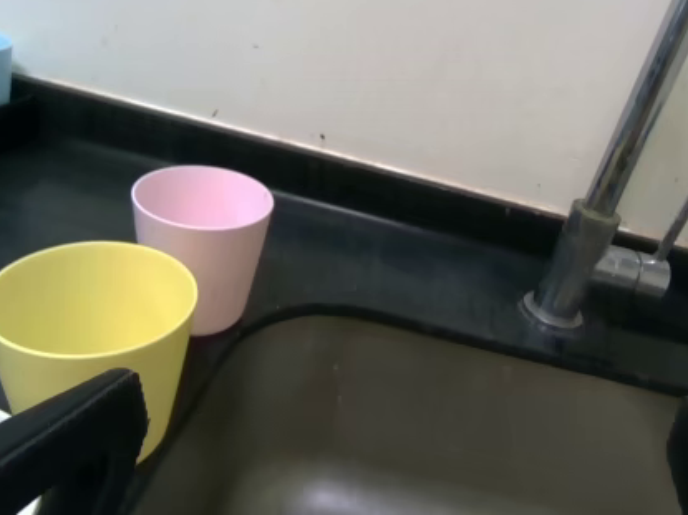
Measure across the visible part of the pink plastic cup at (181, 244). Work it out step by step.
Real size ≈ 6.7 cm
Edge pixels: (136, 232), (256, 264)
Apparent size = √((256 - 136)² + (264 - 232)²) = 124 px
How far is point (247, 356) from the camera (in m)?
0.32
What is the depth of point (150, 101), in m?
0.48
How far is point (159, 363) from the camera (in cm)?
22.4
